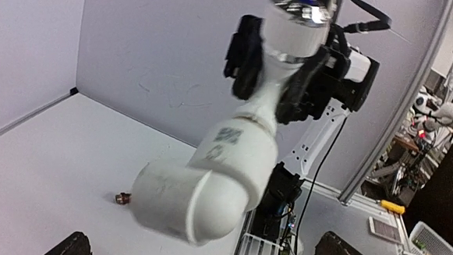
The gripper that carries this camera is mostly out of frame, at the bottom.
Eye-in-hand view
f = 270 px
The distance from the fingertips to the elbow fitting @ (198, 197) is 2.1 cm.
